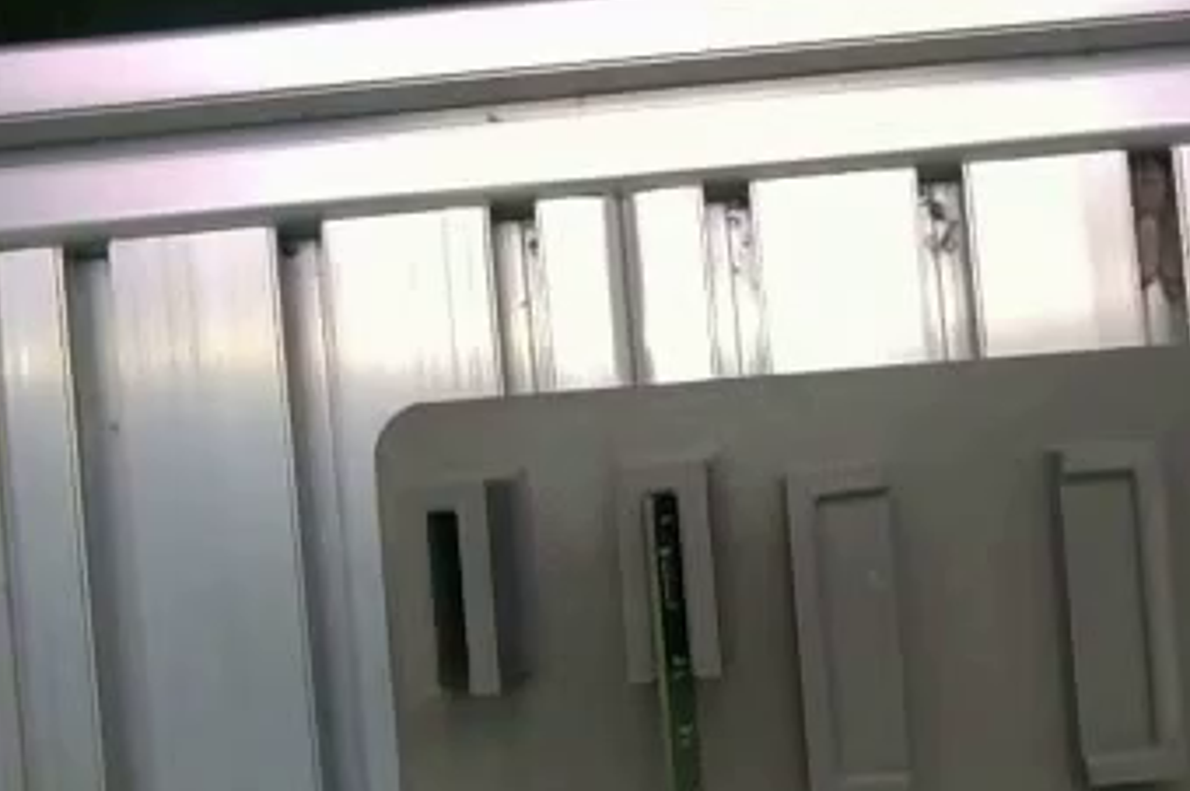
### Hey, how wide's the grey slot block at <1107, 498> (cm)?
1.8 cm.

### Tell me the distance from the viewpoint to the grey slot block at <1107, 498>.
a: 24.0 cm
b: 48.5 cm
a

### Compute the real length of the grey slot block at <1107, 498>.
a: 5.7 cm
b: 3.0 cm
a

